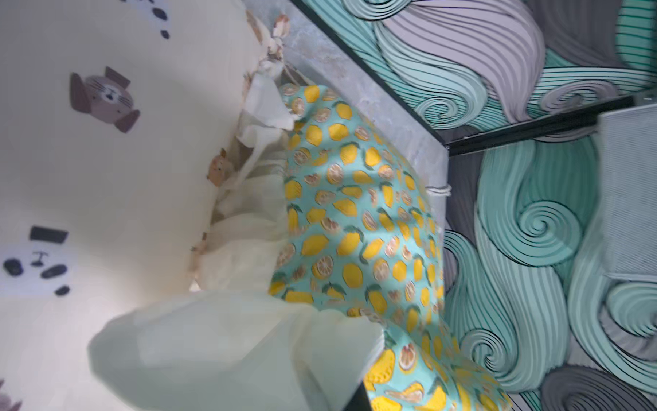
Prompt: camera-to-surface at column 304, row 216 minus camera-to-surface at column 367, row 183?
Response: -33 mm

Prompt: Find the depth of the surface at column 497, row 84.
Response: 487 mm

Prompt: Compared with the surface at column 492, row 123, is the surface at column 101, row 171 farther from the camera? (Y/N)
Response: N

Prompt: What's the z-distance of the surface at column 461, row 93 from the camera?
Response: 524 mm

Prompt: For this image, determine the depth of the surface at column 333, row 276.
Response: 183 mm

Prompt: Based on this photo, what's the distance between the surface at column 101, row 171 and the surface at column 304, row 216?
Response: 131 mm

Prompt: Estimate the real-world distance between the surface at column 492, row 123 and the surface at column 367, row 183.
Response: 535 mm

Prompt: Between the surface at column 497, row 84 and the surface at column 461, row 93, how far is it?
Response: 64 mm

